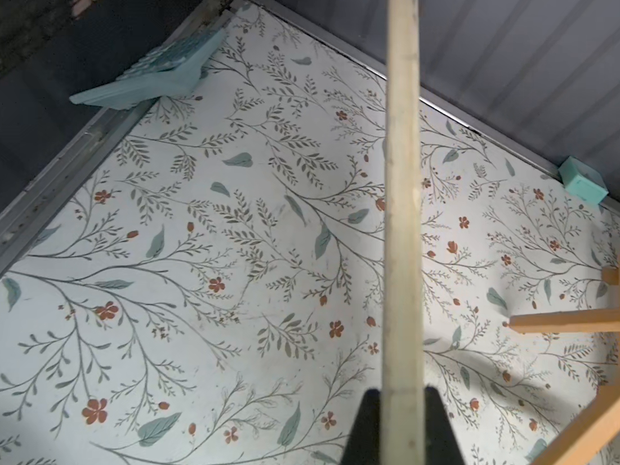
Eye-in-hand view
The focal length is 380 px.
**Question:** What is the true 3D distance from the point at (x=313, y=40) to the point at (x=45, y=398) (mm)? Just the number.
**Answer:** 459

**Question:** Assess if the point at (x=313, y=40) is at a larger distance from the camera than the point at (x=217, y=273).
**Answer:** yes

**Question:** Quick one: depth of the point at (x=603, y=81) (mm)? Just the number.
**Answer:** 407

**Question:** What is the distance between the camera and the point at (x=45, y=398) (mm)? Just the number.
**Answer:** 377

**Question:** Which is closer to where the photo was taken from, the point at (x=236, y=12) or the point at (x=409, y=388)?
**Answer:** point at (x=409, y=388)

**Question:** Please tell me the depth of the point at (x=11, y=337) as seen from the camera. [mm] Just the number.
**Answer:** 388

